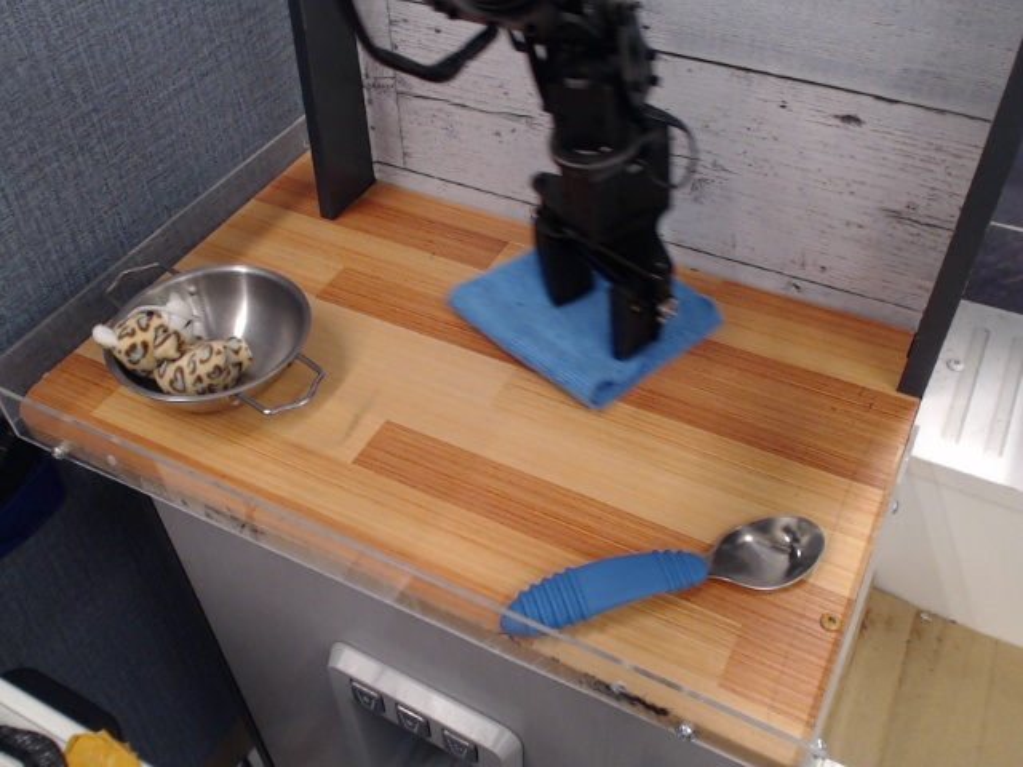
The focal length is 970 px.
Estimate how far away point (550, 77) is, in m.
0.41
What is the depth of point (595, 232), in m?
0.45
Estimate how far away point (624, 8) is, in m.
0.38
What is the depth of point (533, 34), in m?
0.37
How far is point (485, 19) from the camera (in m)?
0.36
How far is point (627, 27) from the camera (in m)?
0.39
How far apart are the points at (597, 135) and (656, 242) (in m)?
0.06
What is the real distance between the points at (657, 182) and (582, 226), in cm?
4.0
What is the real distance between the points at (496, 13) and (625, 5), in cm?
8.2
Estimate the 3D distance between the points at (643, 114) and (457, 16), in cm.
11.8
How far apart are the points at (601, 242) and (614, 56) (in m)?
0.08
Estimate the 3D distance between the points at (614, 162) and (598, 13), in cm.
7.8
